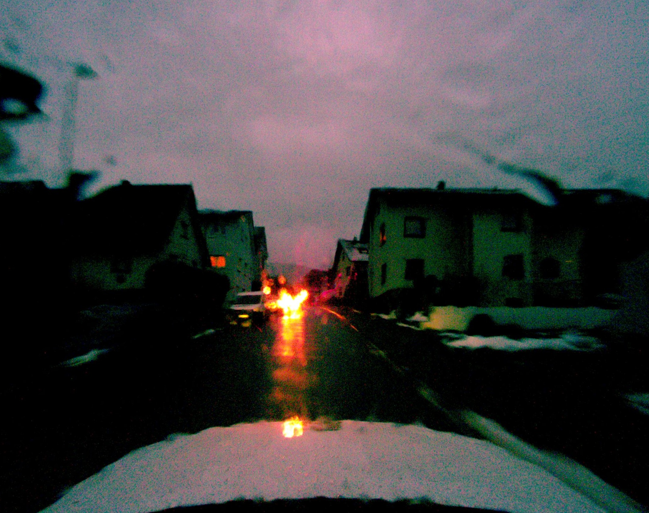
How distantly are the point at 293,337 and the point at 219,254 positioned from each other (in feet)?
70.0

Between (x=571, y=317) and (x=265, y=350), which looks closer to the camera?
(x=265, y=350)

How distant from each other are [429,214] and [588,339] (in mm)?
14533

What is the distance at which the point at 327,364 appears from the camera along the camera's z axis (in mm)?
7312

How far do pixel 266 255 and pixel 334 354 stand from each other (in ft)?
198

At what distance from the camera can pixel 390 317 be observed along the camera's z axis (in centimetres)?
1906

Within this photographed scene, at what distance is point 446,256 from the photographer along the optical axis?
2169cm

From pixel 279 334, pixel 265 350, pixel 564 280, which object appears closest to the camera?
pixel 265 350

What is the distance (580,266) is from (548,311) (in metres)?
11.5

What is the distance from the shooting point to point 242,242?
34.3 metres

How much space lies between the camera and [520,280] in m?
20.5

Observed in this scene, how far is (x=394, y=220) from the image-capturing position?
22.7m

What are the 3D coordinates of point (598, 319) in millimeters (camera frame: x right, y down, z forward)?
(11016, 2535, 13914)

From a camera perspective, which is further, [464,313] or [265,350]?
[464,313]

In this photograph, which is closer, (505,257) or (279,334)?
(279,334)

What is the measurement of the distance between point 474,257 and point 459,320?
349 inches

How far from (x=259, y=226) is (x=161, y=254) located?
45513mm

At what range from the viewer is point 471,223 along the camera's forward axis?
2118 cm

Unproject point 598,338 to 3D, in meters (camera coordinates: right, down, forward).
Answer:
(7.42, 2.22, 9.32)

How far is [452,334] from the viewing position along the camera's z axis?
1119 cm

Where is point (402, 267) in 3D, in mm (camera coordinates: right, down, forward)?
(4995, 752, 22216)

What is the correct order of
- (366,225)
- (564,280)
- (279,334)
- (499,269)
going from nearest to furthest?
(279,334)
(499,269)
(564,280)
(366,225)

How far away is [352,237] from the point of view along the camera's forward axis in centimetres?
5819
